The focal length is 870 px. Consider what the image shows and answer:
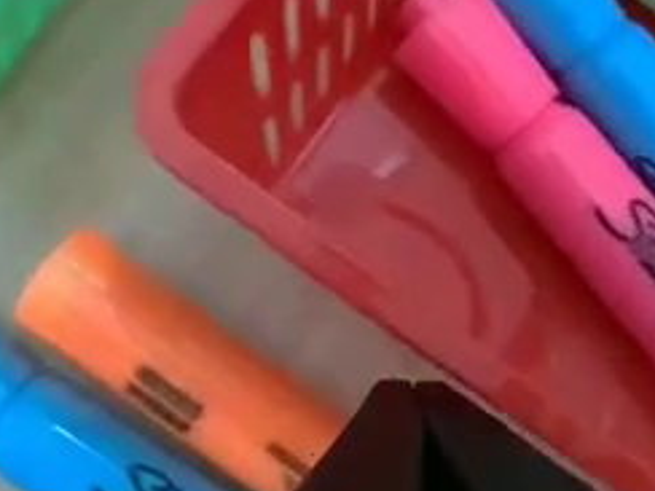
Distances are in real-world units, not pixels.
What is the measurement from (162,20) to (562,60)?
0.069 metres

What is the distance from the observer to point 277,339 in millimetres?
145

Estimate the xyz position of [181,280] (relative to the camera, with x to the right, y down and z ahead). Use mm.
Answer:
(-24, 6, 145)

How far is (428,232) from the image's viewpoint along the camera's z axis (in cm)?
15.0

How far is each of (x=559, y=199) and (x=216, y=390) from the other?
6.2 cm

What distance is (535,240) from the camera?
151 mm

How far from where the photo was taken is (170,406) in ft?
0.423

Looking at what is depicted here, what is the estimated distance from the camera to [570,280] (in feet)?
0.495

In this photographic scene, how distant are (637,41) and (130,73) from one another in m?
0.085

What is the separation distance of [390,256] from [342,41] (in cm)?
3.7

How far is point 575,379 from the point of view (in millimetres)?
148

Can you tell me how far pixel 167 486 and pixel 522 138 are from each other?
0.078 metres

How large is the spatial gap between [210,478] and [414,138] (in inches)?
2.63

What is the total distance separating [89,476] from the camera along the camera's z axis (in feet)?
0.411

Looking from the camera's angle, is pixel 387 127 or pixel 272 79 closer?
pixel 272 79

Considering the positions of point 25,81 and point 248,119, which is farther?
point 25,81

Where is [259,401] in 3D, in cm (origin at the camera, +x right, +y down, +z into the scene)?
(-1.0, 2.3, 12.9)

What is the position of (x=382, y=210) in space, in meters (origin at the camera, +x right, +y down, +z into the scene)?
(0.009, -0.006, 0.150)

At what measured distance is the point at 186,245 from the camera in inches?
5.77

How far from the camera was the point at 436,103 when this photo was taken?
0.151 meters
